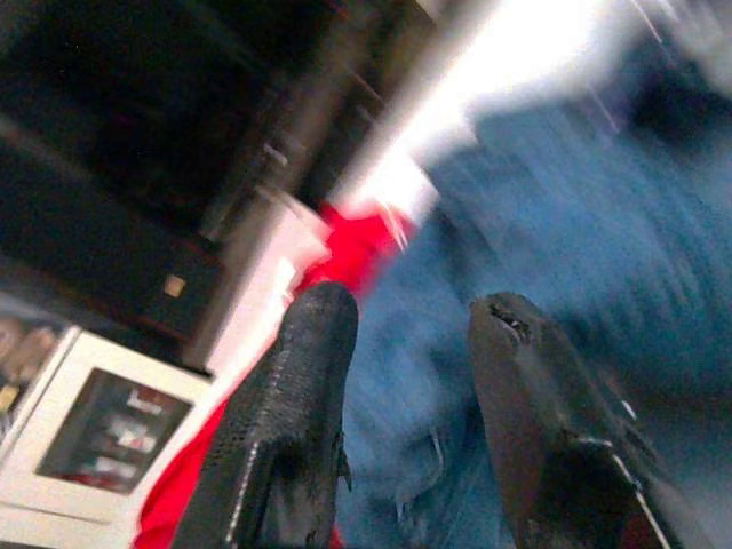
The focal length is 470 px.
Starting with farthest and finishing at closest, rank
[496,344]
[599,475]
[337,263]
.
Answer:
[337,263] > [496,344] > [599,475]

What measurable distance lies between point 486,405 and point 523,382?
0.020 metres

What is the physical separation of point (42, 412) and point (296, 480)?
118.0cm

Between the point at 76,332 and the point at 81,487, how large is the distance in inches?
13.25

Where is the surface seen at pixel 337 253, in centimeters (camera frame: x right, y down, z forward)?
(-3.6, -2.4, 53.7)

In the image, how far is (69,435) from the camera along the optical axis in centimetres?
102.6

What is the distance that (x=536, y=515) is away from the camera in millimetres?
66

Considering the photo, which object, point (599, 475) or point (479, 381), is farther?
point (479, 381)

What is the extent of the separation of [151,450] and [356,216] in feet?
3.012

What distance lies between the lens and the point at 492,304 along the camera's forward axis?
0.087 meters

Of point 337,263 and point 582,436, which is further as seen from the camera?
point 337,263

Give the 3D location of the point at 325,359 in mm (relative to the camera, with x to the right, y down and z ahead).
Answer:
(-7, 13, 72)

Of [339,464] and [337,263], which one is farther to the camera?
[337,263]

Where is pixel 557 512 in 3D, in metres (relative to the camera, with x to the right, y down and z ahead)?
(0.026, 0.032, 0.063)

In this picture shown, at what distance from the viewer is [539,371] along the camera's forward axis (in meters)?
0.069

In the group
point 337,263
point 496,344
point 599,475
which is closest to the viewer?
point 599,475

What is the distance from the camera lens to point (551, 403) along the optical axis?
6.3 cm

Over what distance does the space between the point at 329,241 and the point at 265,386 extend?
0.496 metres

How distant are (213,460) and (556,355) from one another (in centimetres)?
5.1

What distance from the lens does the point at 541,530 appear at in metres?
0.065

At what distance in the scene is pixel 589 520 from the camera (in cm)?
5.9

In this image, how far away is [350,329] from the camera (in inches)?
3.47

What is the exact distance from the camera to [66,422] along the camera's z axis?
1.022m
